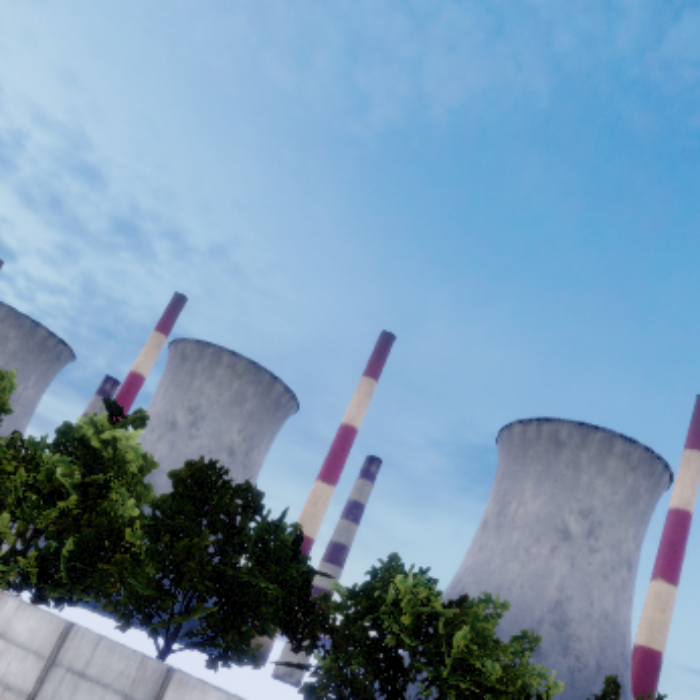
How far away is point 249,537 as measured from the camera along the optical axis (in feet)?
63.8

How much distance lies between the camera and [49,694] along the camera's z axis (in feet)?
45.1

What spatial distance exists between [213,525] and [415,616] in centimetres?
713

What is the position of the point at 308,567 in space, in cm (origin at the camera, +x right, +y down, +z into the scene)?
(-132, 716, 2007)

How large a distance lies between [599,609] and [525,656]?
61374 millimetres

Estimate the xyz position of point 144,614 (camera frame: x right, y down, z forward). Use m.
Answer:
(-5.86, 7.67, 17.75)

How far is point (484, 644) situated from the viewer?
1624cm

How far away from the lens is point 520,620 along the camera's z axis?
69800 millimetres

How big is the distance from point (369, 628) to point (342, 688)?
1903 millimetres

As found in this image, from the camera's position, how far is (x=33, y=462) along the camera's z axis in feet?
77.2

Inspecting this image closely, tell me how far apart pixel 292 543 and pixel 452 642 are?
20.0 ft

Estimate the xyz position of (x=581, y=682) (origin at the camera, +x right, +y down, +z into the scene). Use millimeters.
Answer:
(25655, 36981, 65225)

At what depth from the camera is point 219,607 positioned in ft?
63.0

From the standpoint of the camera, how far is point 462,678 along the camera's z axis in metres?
16.3

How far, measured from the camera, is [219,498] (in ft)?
67.8

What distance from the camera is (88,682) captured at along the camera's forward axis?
1366 centimetres
